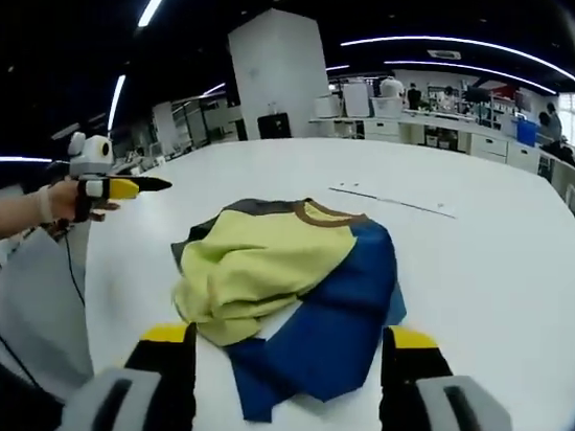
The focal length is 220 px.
How far away does the spot at pixel 390,303 sit from the point where this was shot? Roughly is fine.

Maybe 0.2 meters.

The spot at pixel 243,75 to the spot at pixel 326,187, how far? Roughly is fine.

That's roughly 3.2 meters.

How far back from the lens is the spot at pixel 417,80? Roughly is fine.

Its depth is about 4.5 meters.

So how far is the spot at pixel 390,303 from the spot at pixel 439,65? Roughly is fine.

Roughly 6.8 meters.

I want the depth gap: how far behind the spot at pixel 297,218 is the spot at pixel 123,85? Roughly is fine.

2.6 meters behind.

Find the distance between the spot at pixel 326,187 and the camera. Roughly is fine.

Looks like 0.5 meters.

Give me the range from the camera to the spot at pixel 439,65. Roughly is fine.

About 3.8 meters from the camera.

